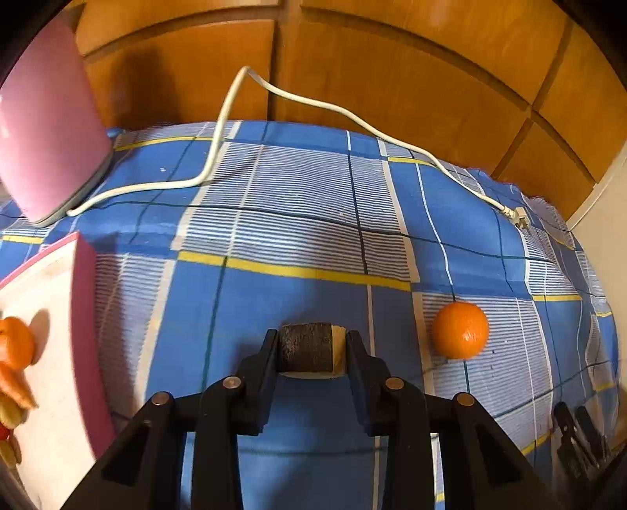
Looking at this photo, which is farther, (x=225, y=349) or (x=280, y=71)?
(x=280, y=71)

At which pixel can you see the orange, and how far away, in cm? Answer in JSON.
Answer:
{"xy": [461, 331], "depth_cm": 12.2}

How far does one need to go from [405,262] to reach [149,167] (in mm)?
257

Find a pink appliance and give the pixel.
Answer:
(47, 130)

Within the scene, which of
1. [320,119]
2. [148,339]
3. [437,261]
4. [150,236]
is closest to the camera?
[148,339]

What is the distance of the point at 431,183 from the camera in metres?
0.227

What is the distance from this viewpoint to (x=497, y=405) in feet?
0.405

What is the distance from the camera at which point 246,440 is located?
98 millimetres

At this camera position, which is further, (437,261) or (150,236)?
(437,261)

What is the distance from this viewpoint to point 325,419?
112 millimetres

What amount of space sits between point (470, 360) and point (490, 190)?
0.282 metres

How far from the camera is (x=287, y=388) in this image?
0.118m

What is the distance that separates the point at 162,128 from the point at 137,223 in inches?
6.86

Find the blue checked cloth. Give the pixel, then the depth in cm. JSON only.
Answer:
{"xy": [306, 220], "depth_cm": 17.9}

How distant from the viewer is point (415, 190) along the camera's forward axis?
0.738ft

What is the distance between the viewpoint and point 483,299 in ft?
0.566

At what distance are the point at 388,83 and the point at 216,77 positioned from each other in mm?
218

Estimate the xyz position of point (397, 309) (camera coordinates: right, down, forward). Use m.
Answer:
(0.059, 0.025, 0.155)

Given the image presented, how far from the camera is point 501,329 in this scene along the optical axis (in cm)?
16.0

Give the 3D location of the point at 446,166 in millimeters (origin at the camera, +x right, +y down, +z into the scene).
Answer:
(195, -153, 282)

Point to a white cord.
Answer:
(314, 104)
